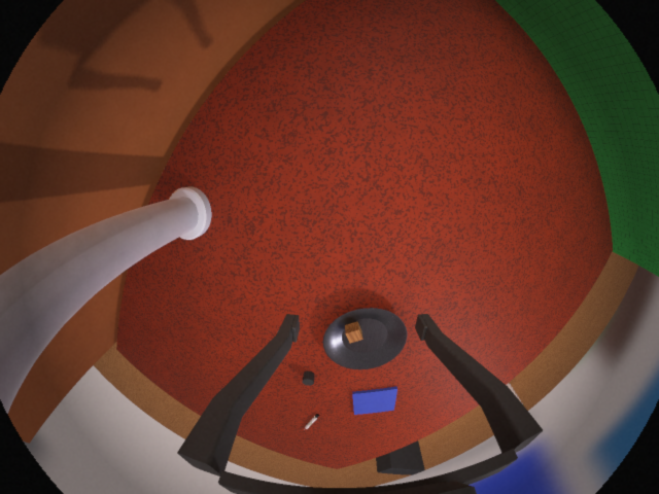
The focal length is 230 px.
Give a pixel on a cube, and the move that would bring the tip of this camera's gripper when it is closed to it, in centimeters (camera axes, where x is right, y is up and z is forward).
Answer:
[353,331], offset (2.1, -9.4, 22.2)

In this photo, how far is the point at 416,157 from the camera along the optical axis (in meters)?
0.305

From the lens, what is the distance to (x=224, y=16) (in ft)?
0.561

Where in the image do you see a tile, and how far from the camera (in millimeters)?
(374, 400), 470 millimeters

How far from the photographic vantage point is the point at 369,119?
0.291m

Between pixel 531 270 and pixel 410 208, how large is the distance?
1.130 feet

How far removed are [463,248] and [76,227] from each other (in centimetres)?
65.0

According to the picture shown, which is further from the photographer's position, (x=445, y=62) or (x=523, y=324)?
(x=523, y=324)

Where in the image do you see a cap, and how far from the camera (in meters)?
(308, 378), 0.424 meters

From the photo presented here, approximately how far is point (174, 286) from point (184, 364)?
0.866ft

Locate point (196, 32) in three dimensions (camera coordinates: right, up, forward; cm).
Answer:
(-17.6, 28.3, 16.1)

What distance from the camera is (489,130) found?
28.0cm

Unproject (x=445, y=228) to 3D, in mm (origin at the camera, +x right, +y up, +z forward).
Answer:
(191, 30, 338)

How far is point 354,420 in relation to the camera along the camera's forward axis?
51.7 centimetres

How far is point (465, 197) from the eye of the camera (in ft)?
1.049

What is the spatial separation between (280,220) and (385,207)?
16.2 centimetres

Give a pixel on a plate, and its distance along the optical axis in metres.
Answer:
(375, 344), 0.410 metres

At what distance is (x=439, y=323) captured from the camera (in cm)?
39.8

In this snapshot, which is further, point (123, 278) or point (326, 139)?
point (123, 278)

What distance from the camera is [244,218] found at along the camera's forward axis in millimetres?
342

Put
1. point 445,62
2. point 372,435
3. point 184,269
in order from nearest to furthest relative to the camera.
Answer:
1. point 445,62
2. point 184,269
3. point 372,435
